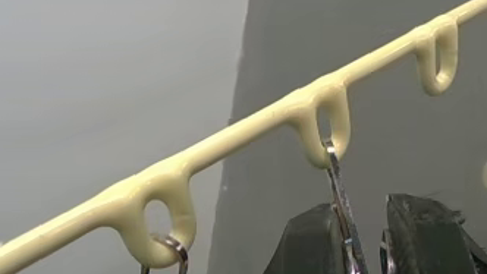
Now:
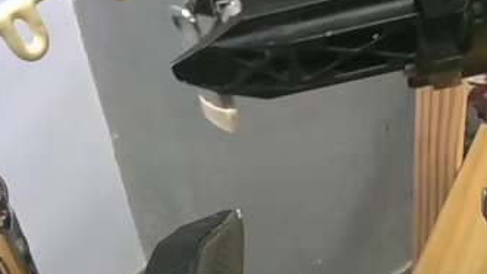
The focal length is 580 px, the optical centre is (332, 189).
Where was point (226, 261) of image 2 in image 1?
on the gripper
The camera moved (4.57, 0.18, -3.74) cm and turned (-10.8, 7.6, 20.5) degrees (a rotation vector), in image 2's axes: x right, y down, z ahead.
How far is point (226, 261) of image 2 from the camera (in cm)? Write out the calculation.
Match in image 1: it moves with the camera, so can't triangulate
Estimated depth: about 9.0 cm
